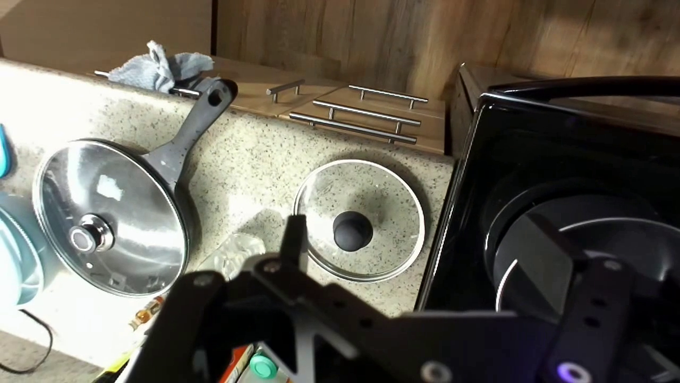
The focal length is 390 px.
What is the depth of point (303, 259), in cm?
13.0
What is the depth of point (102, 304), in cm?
76.5
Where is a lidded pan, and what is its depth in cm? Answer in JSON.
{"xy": [114, 213], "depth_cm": 57.1}
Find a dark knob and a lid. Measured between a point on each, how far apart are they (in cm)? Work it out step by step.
Dark knob: at (353, 231), depth ≈ 50.5 cm
Lid: at (391, 213), depth ≈ 54.2 cm
Difference in the image plane ≈ 5.9 cm
Depth difference = 54.2 - 50.5 = 3.7 cm
Distance = √(difference in the image plane² + depth difference²) = √(5.9² + 3.7²) = 7.0 cm
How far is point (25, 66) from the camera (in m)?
0.620
